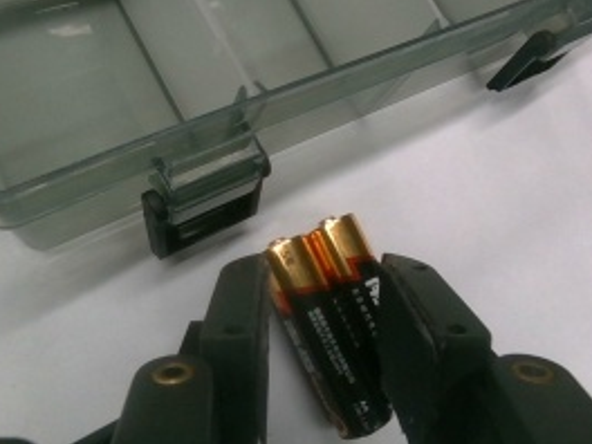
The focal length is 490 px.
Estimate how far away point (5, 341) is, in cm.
10.6
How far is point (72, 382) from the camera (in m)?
0.108
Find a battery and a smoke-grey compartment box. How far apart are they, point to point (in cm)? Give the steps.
Battery: pixel (344, 380), depth ≈ 10.5 cm
Smoke-grey compartment box: pixel (95, 102), depth ≈ 12.1 cm
Gap across the image ≈ 8.9 cm
Depth gap = 12.1 - 10.5 = 1.6 cm
Straight-line distance = √(gap across the image² + depth gap²) = √(8.9² + 1.6²) = 9.0 cm
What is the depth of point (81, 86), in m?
0.121
